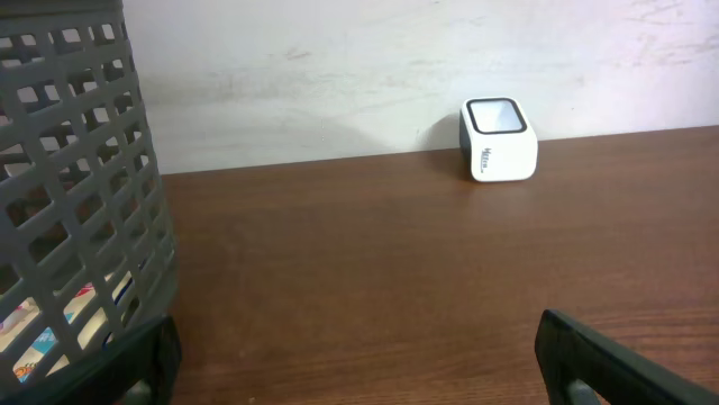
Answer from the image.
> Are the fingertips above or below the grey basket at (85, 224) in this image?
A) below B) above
A
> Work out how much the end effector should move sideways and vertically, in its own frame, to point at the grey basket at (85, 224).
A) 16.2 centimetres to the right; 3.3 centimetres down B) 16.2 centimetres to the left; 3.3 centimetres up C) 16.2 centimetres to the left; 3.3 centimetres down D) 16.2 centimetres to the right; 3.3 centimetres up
C
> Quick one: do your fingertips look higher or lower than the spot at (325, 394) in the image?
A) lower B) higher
B
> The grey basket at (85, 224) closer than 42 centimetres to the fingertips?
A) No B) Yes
B
